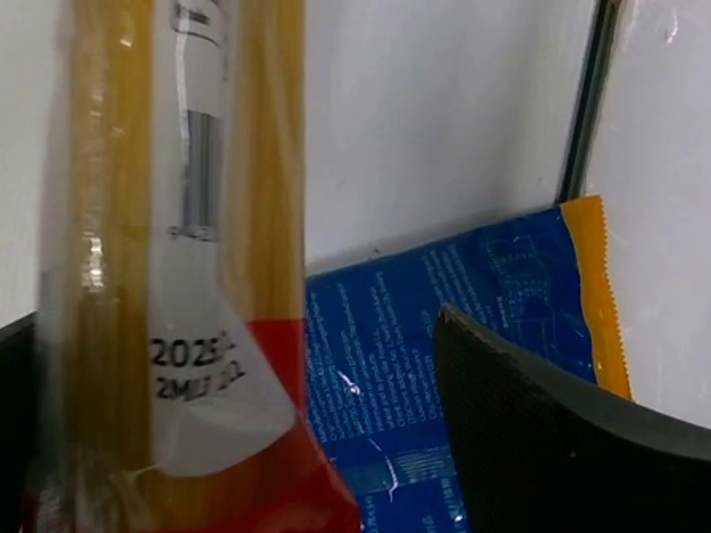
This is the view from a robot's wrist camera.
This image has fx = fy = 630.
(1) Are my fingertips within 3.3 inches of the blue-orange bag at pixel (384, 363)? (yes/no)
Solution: no
